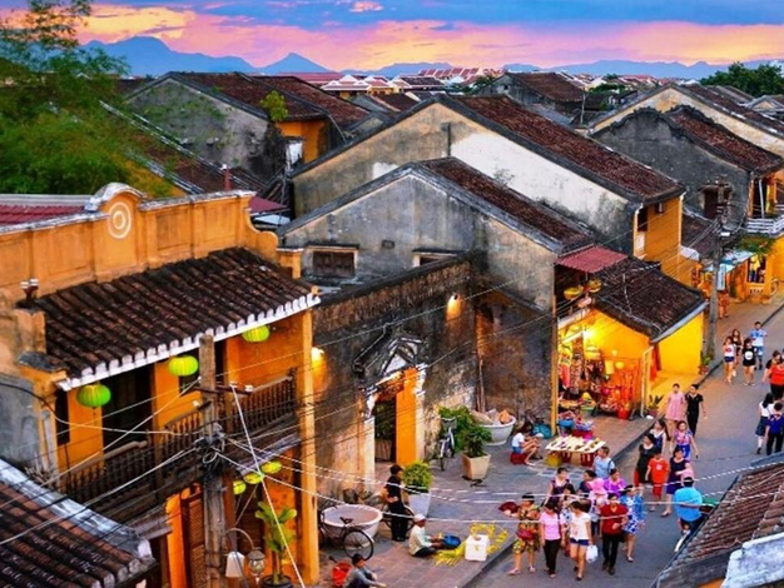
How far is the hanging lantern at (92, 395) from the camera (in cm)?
1118.8
